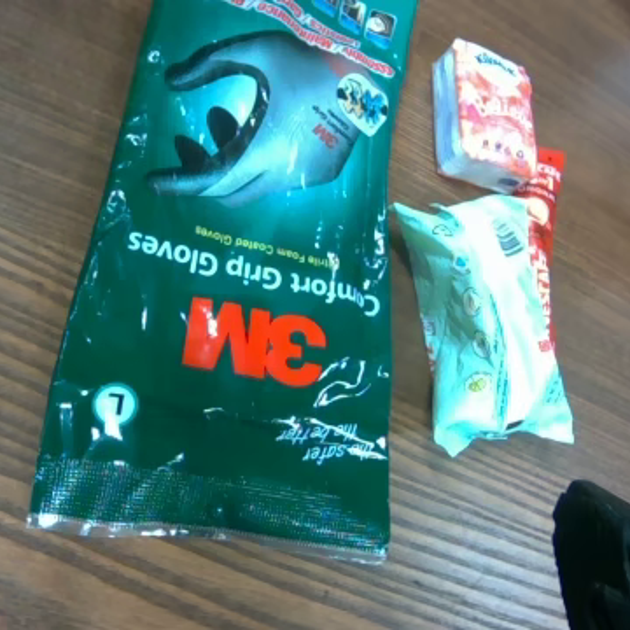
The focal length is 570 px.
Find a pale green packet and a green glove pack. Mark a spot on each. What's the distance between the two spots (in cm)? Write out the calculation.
Pale green packet: pixel (497, 378), depth: about 24.4 cm
Green glove pack: pixel (214, 434), depth: about 21.6 cm
Difference across the image: about 12.1 cm
Depth difference = 24.4 - 21.6 = 2.8 cm
Straight-line distance = sqrt(difference across the image^2 + depth difference^2) = sqrt(12.1^2 + 2.8^2) = 12.4 cm
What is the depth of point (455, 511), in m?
0.265
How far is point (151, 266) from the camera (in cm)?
22.3
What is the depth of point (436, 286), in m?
0.268
